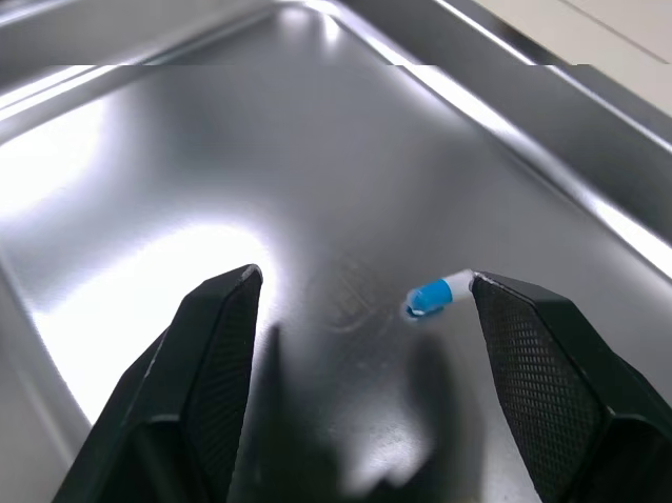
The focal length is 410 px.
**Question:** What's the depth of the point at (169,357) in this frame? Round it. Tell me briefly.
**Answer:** Around 6 centimeters.

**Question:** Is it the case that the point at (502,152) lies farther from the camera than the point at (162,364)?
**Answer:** Yes.

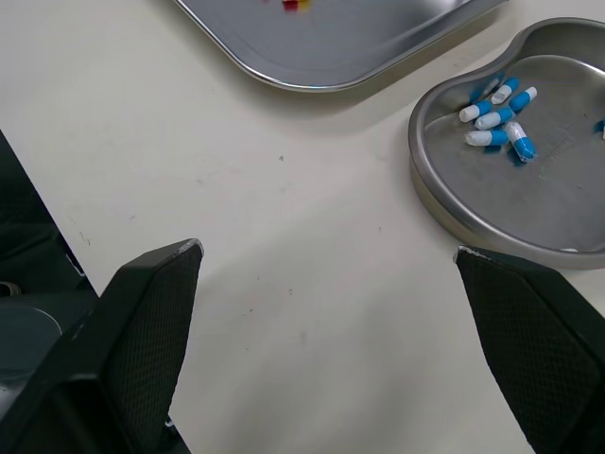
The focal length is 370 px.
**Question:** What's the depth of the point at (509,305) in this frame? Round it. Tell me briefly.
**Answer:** Around 8 centimeters.

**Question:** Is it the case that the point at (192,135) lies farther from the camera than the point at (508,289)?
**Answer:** Yes.

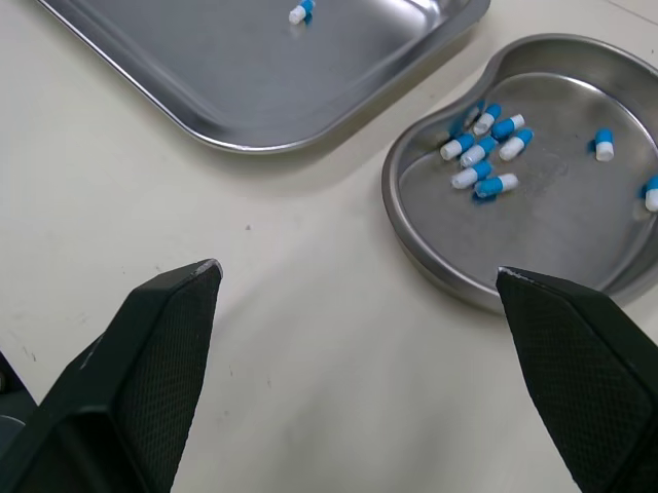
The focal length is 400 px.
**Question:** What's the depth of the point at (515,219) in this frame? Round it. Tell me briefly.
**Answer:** Around 19 centimeters.

